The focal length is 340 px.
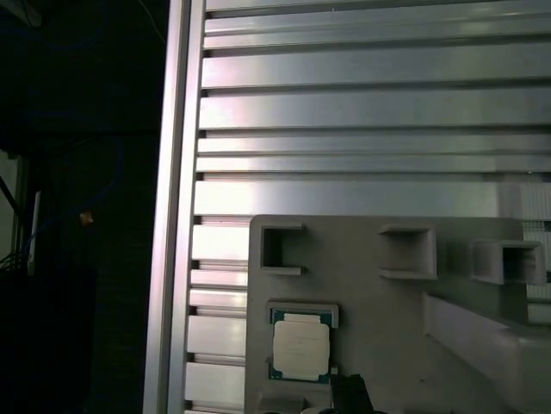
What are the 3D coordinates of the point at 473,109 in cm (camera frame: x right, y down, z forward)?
(16.7, -8.5, 28.3)

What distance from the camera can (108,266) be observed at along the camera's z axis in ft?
3.865

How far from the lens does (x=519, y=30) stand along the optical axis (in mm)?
284

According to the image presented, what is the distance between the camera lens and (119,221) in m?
1.190

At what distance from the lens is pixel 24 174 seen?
1176 mm

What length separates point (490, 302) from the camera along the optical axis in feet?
0.858

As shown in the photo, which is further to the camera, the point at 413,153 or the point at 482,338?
the point at 413,153

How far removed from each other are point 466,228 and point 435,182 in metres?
0.044

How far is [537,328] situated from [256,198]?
0.806ft

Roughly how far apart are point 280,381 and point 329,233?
0.413 feet

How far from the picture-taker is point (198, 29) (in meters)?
0.321

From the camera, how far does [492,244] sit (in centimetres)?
23.6

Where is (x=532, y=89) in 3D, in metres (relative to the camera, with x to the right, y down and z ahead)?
(0.213, -0.101, 0.279)

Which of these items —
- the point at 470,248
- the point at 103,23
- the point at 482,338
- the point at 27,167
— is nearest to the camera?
the point at 482,338

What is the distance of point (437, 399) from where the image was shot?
0.258 m

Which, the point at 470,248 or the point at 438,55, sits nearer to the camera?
the point at 470,248

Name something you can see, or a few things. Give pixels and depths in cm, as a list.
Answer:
- cpu [300,344]: 26.3 cm

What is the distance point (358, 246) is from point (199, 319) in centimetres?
14.9
